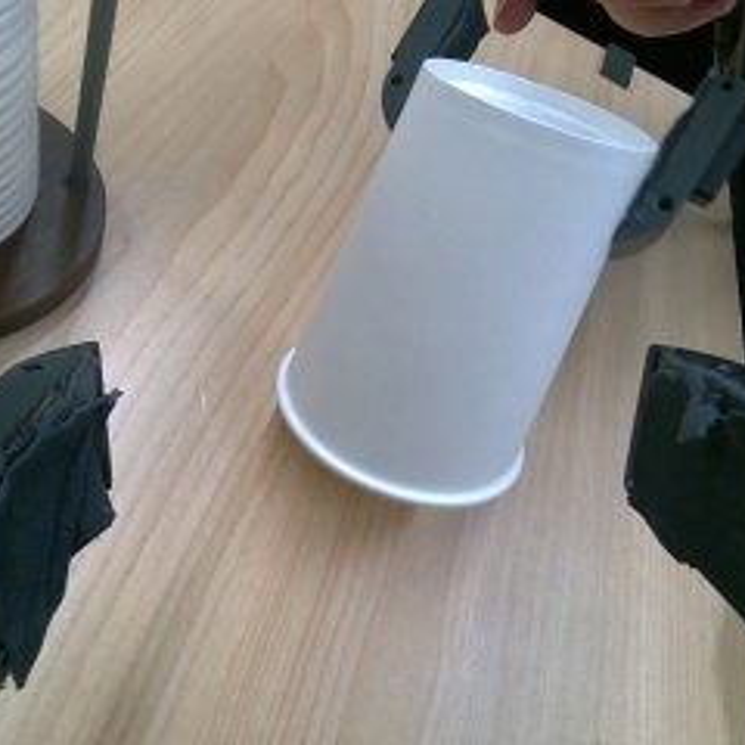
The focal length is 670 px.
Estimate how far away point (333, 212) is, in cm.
27.3
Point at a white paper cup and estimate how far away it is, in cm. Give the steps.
Location: (417, 370)
Edges: (348, 240), (571, 334)
Size in the image = √((571 - 348)² + (334 - 240)²) = 242 px
Real size ≈ 5.7 cm
Depth = focal length · real size / size in the image = 670 · 5.7 / 242 = 15.8 cm
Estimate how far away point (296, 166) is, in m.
0.28
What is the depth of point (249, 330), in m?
0.23
